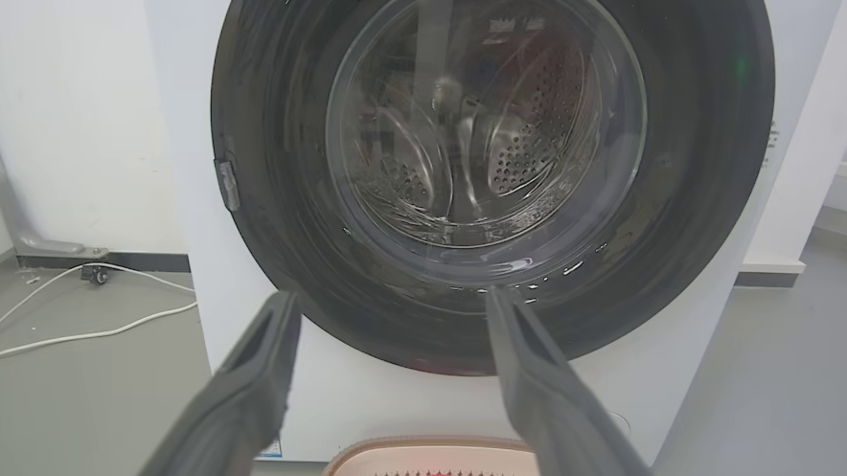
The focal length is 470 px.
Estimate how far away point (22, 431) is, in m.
0.737
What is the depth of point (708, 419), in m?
0.807
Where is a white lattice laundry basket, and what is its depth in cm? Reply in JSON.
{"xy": [377, 465], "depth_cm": 55.9}
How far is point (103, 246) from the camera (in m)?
1.161
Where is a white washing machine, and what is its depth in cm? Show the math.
Location: (480, 118)
Edges: (180, 200), (764, 200)
Span in pixels = 764 - 180 = 584 px
Real span ≈ 59.6 cm
Distance from the camera = focal length · real span / span in pixels = 470 · 59.6 / 584 = 48.0 cm
